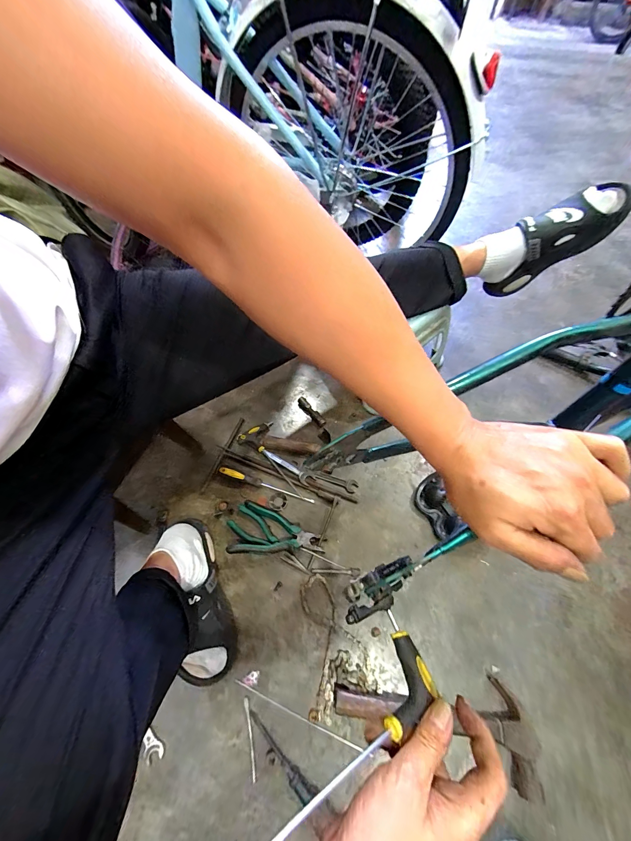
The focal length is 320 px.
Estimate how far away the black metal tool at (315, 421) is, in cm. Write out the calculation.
Opposite edges: (300, 397), (330, 442)
Real size parallel to the image plane ≈ 13.4 cm
Size in the image = √((330 − 300)² + (442 − 397)²) = 54 px
Distance from the camera = focal length × real size ÷ size in the image = 320 × 13.4 ÷ 54 = 79.4 cm
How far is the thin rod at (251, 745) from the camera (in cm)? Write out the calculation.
Opposite edges: (245, 696), (255, 783)
Real size parallel to the image plane ≈ 14.3 cm
Size in the image = √((255 − 245)² + (783 − 696)²) = 88 px
Distance from the camera = focal length × real size ÷ size in the image = 320 × 14.3 ÷ 88 = 52.0 cm
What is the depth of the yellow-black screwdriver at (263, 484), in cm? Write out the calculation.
Opposite edges: (217, 469), (314, 502)
Real size parallel to the image plane ≈ 22.5 cm
Size in the image = √((314 − 217)² + (502 − 469)²) = 102 px
Distance from the camera = focal length × real size ÷ size in the image = 320 × 22.5 ÷ 102 = 70.6 cm
